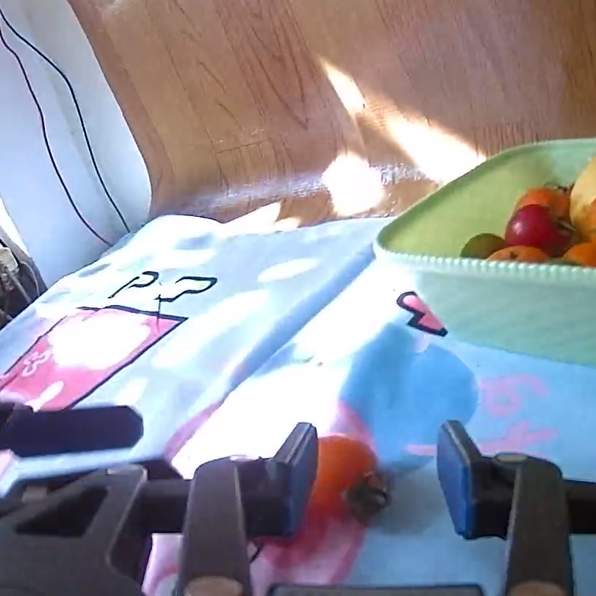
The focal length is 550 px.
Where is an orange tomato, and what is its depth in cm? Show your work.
Position in the image: (344, 458)
Edges: (338, 514), (350, 437)
Size in pixels = √((350 - 338)² + (514 - 437)²) = 78 px
Real size ≈ 2.7 cm
Depth = focal length × real size / size in pixels = 550 × 2.7 / 78 = 19.0 cm
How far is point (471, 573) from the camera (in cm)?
14.7
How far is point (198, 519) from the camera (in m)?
0.07
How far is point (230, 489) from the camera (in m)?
0.08
